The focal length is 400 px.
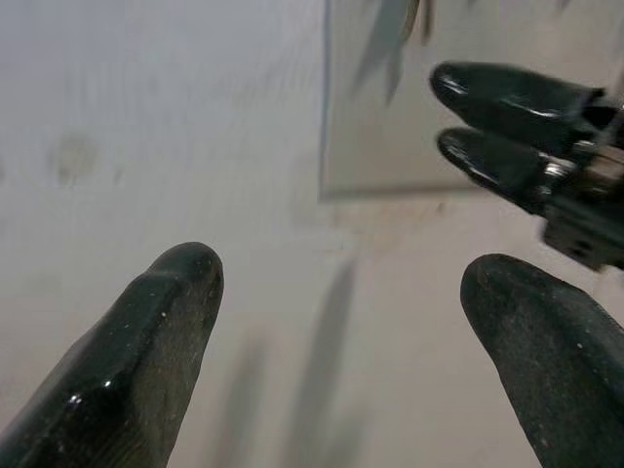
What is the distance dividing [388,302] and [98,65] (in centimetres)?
24.6

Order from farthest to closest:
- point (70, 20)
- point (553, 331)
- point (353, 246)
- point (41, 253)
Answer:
1. point (353, 246)
2. point (41, 253)
3. point (70, 20)
4. point (553, 331)

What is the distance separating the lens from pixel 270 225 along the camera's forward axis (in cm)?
26.1

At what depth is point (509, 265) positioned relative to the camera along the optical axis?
0.09 m

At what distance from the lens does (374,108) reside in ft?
0.80

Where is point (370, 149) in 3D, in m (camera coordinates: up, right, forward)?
(0.054, 0.035, 0.255)

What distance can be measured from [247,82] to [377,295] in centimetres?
18.0

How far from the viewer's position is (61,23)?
191mm

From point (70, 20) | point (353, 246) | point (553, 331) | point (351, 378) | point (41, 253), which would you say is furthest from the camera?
point (351, 378)

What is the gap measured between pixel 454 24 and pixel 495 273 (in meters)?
0.20

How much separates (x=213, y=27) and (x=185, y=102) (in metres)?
0.04

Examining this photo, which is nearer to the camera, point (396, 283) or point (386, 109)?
point (386, 109)

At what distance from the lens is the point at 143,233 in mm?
243

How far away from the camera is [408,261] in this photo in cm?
30.1

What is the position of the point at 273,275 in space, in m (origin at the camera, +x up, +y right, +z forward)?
(-0.029, -0.030, 0.277)

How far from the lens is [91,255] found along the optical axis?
9.45 inches

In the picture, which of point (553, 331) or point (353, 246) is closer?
point (553, 331)

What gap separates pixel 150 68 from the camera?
0.21 meters

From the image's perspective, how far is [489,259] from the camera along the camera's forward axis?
9.3 centimetres

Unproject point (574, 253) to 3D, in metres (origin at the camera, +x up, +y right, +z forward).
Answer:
(-0.008, 0.101, 0.155)

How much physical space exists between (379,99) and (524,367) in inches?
7.78

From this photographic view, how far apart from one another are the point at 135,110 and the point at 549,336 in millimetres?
219
